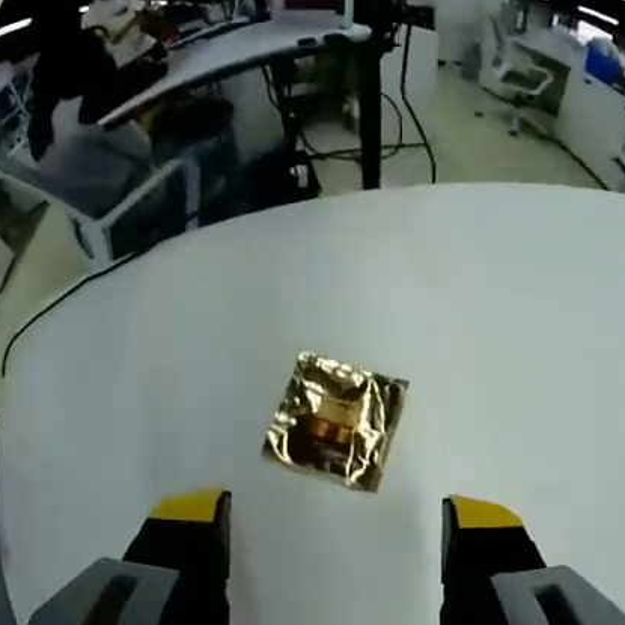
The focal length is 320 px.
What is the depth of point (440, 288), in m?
0.195
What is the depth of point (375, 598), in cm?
12.1
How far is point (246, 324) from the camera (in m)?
0.195
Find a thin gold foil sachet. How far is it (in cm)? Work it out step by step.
Pixel: (338, 414)
Opposite edges: (280, 405), (391, 438)
Size in the image = √((391 - 280)² + (438 - 405)²) = 116 px
True size ≈ 6.1 cm
Distance from the camera = focal length · true size / size in the image = 320 · 6.1 / 116 = 16.8 cm
